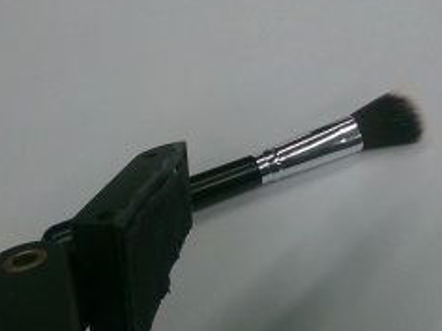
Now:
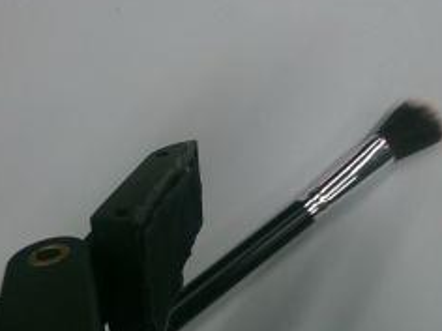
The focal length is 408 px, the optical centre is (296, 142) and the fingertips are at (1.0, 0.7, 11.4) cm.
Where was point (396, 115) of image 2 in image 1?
[373, 103]
